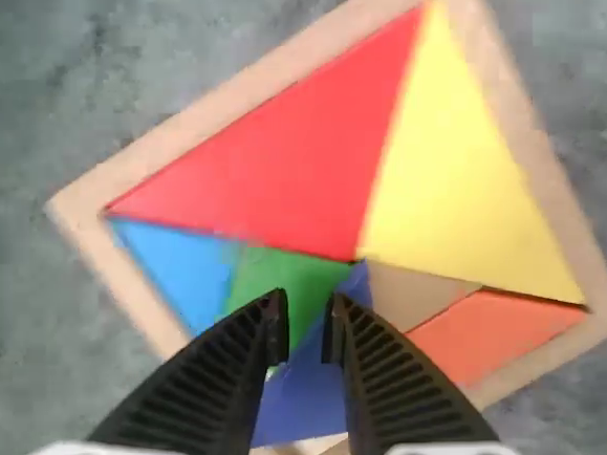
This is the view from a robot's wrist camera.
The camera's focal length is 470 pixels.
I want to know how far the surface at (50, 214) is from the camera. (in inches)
It's 5.3 inches away.
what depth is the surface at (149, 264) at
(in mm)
Approximately 133 millimetres.
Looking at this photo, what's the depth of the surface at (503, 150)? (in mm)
About 125 millimetres.
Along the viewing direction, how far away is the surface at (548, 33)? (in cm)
Roughly 12.3 centimetres.
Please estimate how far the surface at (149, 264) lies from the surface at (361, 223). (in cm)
Close to 6.0 centimetres.
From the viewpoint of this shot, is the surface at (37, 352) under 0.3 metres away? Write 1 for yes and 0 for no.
1
